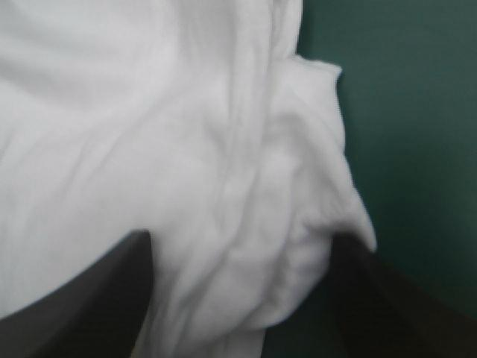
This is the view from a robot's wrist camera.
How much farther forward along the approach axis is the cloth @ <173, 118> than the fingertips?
Roughly 2.9 centimeters.
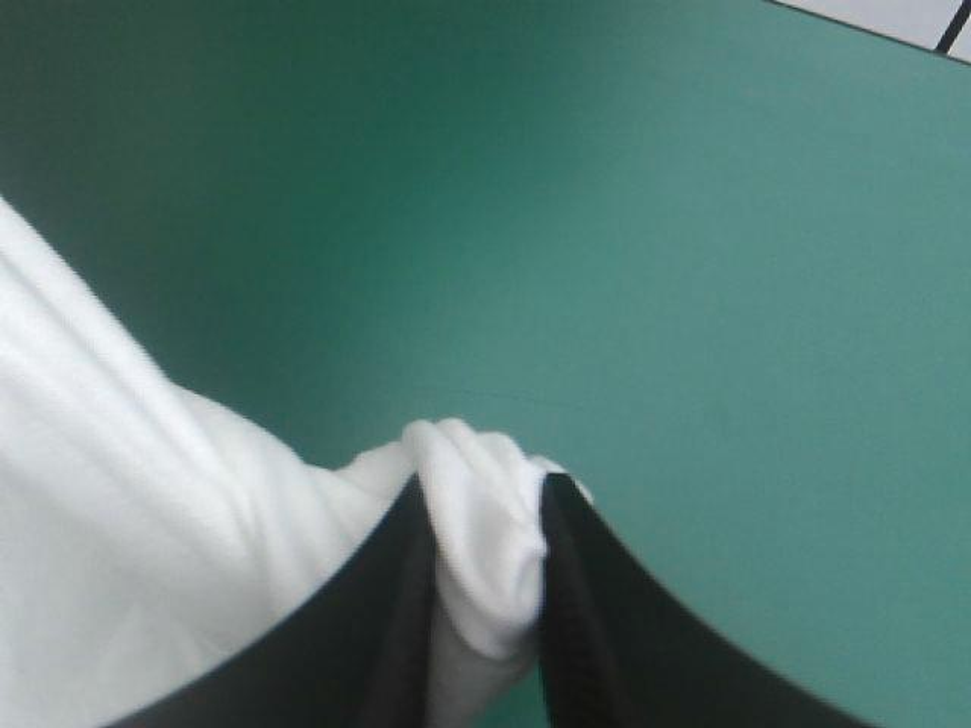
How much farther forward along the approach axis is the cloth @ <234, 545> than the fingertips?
Roughly 2.3 centimeters.
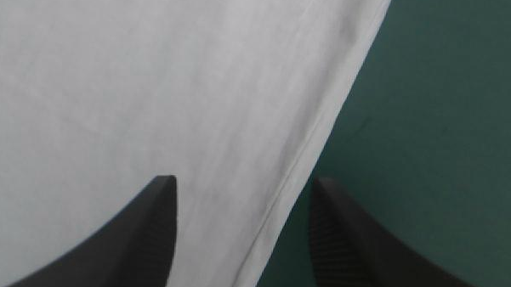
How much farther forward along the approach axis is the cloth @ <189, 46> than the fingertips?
Roughly 11.4 centimeters.
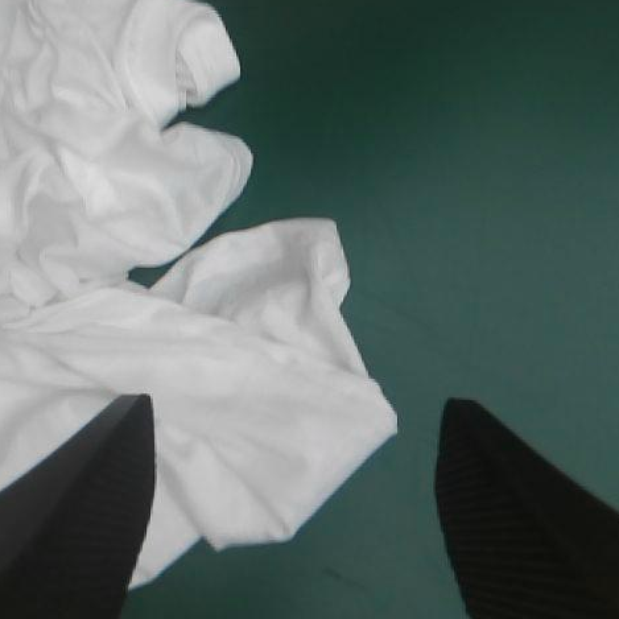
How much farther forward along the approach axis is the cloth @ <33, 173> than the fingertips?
Roughly 19.2 centimeters.
